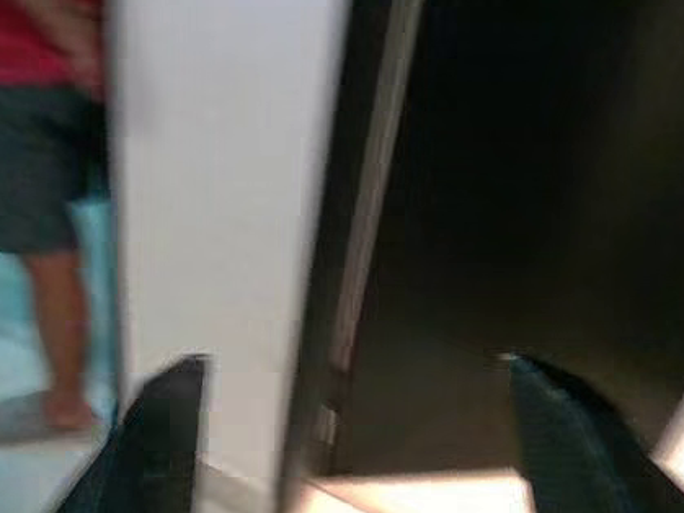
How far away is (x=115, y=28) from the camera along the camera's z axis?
33.39 inches

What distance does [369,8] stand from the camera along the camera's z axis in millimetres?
781

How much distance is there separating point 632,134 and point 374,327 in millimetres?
437

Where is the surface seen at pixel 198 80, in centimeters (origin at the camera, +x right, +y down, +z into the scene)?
(-18.8, -22.8, 86.1)

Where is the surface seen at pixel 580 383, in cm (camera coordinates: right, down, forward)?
(3.5, 1.9, 9.8)

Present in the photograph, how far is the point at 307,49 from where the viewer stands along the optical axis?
2.676 ft

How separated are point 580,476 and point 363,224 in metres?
0.813

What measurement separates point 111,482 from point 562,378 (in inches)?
2.55

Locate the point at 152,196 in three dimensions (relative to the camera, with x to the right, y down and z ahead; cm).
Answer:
(-27.1, -8.5, 93.3)

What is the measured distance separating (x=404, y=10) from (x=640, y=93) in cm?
34.4

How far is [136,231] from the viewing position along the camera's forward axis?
0.950 meters

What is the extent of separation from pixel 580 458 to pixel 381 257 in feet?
2.754

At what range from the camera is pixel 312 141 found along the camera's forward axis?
2.777 feet

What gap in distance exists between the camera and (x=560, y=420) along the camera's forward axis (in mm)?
91

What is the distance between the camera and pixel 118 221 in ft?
3.129

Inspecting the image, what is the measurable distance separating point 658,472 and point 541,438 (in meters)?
0.018

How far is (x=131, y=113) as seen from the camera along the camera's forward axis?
0.886 metres

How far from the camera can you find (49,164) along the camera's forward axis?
3.390 ft
